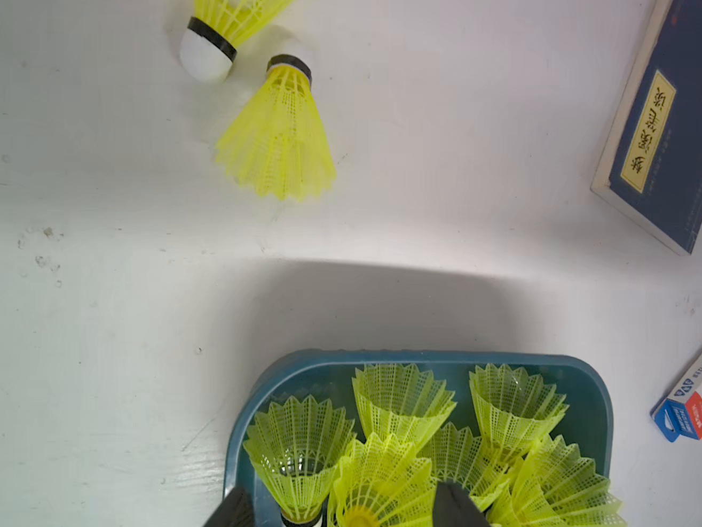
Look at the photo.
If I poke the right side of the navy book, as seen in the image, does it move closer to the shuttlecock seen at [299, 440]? yes
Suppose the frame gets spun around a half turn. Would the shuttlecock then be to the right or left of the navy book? right
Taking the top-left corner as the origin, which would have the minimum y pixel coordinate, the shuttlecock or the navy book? the navy book
